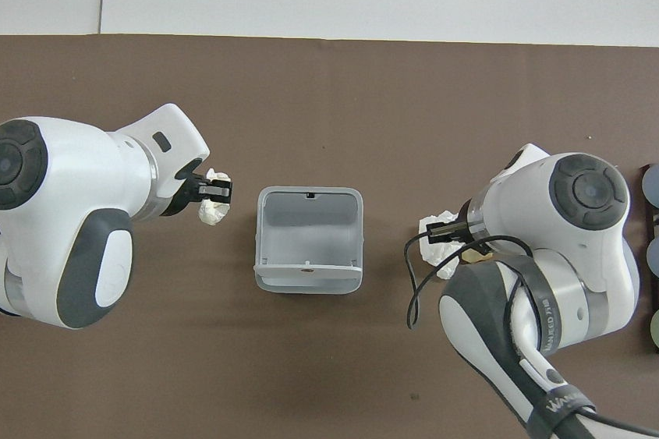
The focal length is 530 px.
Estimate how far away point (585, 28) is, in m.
0.941
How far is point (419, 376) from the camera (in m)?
0.855
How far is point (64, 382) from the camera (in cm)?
83.9
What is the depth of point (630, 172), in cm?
89.6
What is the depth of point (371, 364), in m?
0.855
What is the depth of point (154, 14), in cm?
93.6
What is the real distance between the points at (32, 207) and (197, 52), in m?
0.606
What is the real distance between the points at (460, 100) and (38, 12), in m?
0.752
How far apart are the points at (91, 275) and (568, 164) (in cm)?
41.9
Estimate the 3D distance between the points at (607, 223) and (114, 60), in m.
0.822
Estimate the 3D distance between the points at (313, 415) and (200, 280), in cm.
28.3
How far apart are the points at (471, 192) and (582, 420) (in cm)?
54.1
